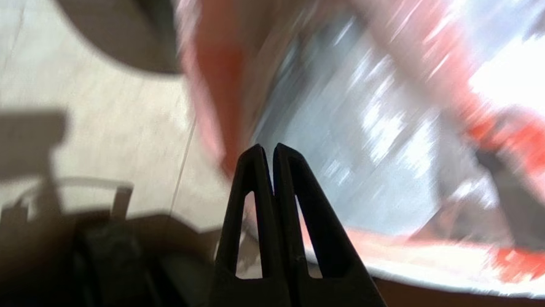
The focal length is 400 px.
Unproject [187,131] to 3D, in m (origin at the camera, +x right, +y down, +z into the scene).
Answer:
(-0.109, -0.027, 0.501)

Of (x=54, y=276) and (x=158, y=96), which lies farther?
(x=54, y=276)

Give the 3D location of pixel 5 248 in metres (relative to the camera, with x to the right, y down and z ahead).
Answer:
(-0.325, 0.114, 0.452)

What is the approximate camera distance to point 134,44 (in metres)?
0.387

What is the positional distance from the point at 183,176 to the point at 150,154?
73 mm

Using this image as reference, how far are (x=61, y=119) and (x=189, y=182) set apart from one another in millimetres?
213

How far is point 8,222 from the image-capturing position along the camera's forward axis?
1.421 ft

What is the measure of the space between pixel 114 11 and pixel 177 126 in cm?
16.3

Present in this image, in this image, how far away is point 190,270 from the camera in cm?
57.1

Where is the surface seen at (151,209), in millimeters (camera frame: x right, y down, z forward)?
(-174, 80, 558)

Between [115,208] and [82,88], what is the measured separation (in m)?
0.192

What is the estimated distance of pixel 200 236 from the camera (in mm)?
673

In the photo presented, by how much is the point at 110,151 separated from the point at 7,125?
0.113 metres

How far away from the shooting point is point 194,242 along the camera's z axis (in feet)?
2.221

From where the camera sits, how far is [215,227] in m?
0.683

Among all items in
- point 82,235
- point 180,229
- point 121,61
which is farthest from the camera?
point 180,229

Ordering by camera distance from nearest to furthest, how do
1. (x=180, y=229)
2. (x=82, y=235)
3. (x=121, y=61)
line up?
(x=121, y=61) < (x=82, y=235) < (x=180, y=229)

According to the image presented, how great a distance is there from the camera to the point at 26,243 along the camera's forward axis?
0.465 m

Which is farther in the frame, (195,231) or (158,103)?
(195,231)

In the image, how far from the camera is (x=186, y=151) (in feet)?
1.718

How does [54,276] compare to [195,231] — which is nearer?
[54,276]

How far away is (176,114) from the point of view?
473 millimetres

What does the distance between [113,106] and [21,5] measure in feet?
0.433
